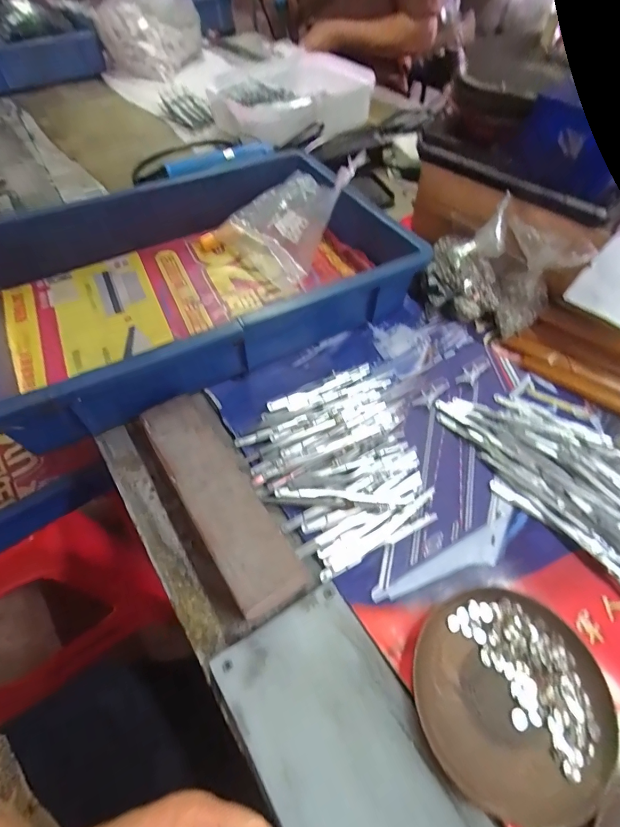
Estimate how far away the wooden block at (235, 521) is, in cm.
31.5
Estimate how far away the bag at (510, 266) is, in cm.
42.8
